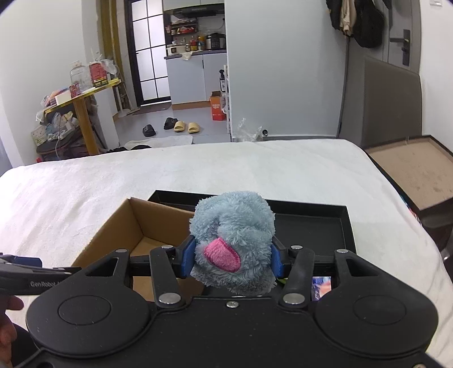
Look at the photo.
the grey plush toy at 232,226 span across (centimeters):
4.2
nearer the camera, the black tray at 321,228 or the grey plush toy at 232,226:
grey plush toy
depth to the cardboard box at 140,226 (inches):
13.2
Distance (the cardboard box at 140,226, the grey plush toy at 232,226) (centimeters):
27.7
